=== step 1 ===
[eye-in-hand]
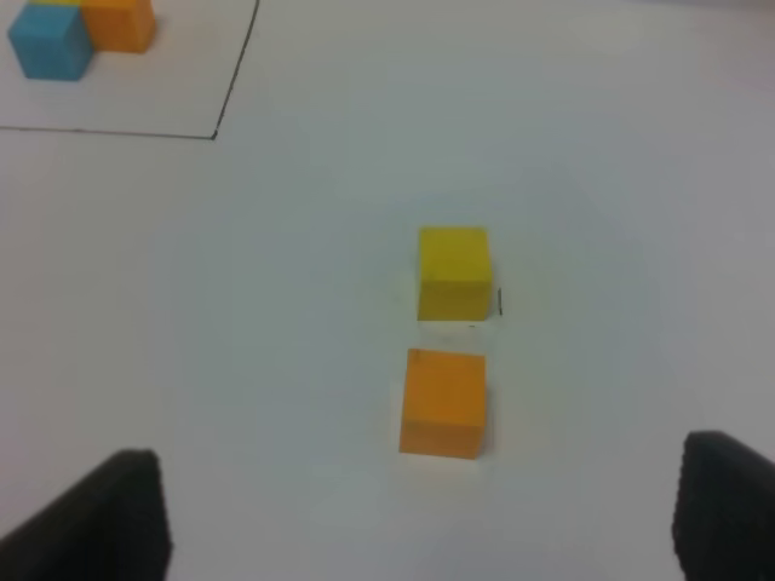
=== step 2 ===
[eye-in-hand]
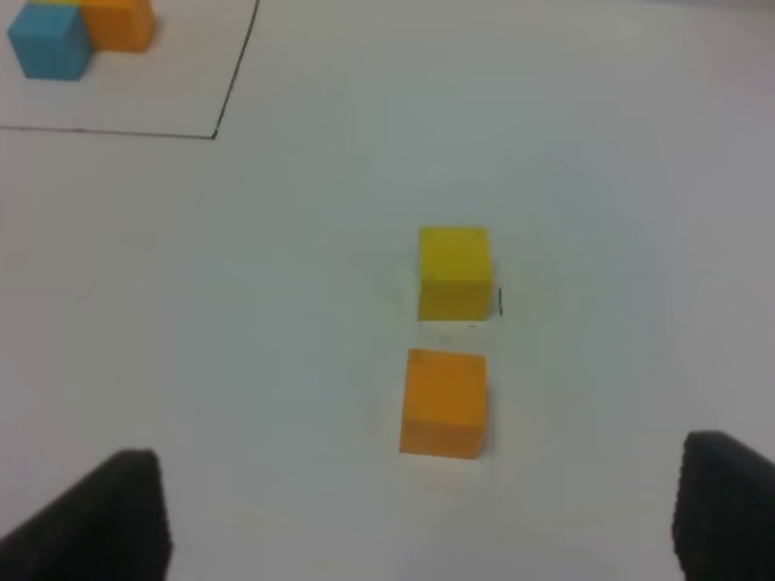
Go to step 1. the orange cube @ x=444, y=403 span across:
0.041 m.
